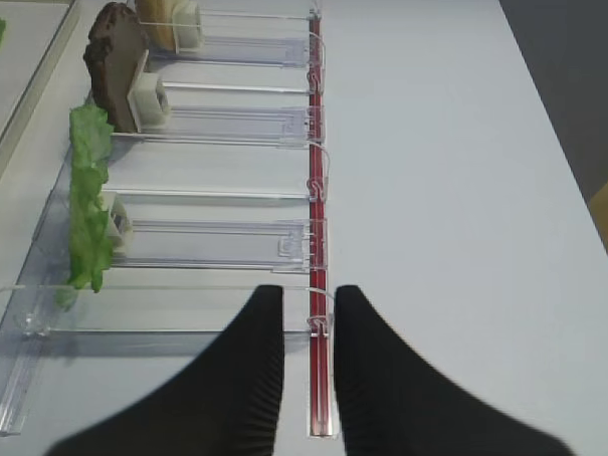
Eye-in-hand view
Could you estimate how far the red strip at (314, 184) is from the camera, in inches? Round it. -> 14 inches
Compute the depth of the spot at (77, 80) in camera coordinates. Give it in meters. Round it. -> 0.42 meters
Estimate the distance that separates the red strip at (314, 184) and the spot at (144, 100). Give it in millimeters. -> 139 millimeters
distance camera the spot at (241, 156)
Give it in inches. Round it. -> 15 inches
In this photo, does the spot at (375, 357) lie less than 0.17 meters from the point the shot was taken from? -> yes
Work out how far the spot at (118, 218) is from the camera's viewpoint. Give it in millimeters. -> 315 millimeters
